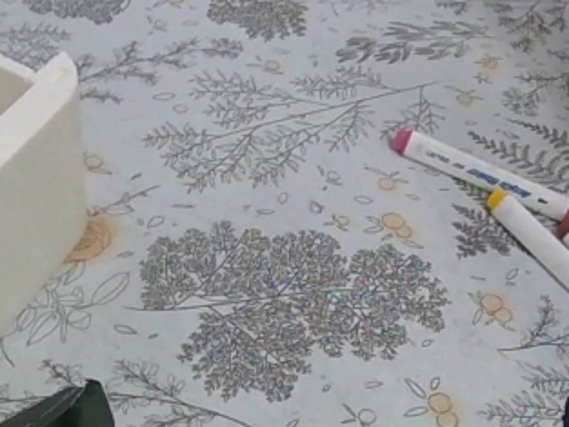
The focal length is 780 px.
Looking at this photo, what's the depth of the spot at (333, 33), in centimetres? Approximately 45.8 centimetres
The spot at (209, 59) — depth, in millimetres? Approximately 426 millimetres
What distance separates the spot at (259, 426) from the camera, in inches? Approximately 11.3 inches
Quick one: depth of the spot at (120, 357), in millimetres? Approximately 299 millimetres
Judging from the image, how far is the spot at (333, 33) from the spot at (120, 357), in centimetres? Approximately 24.1 centimetres
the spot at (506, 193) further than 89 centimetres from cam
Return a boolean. False
